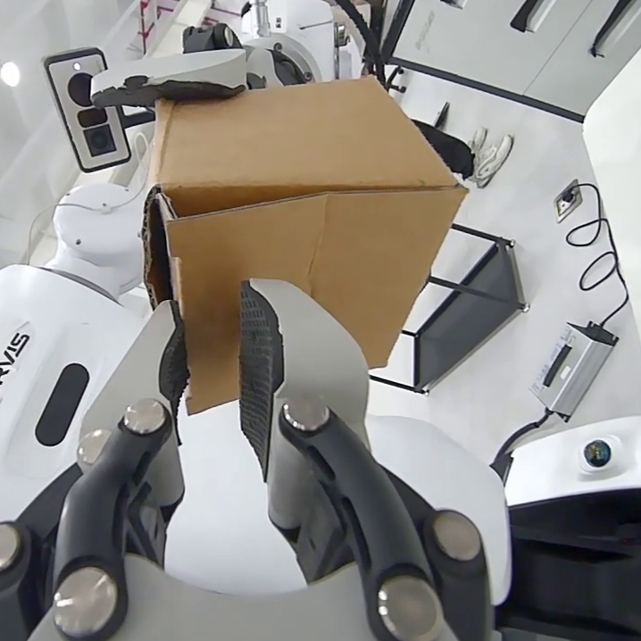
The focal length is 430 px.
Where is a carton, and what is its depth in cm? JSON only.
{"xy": [315, 186], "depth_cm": 11.4}
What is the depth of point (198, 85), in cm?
14.9
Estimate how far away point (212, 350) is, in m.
0.145
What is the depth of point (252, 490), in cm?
38.2
